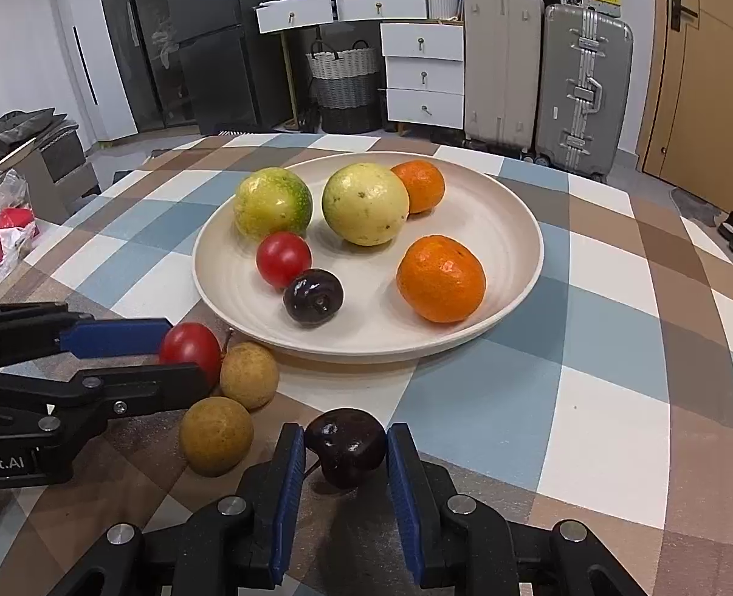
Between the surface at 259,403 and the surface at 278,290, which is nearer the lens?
The surface at 259,403.
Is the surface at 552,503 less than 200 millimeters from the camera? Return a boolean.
True
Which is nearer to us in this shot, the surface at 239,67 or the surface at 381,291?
The surface at 381,291 is the nearer one.
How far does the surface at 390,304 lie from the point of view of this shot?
About 212 millimeters from the camera.
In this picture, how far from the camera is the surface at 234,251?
Close to 250 millimeters.
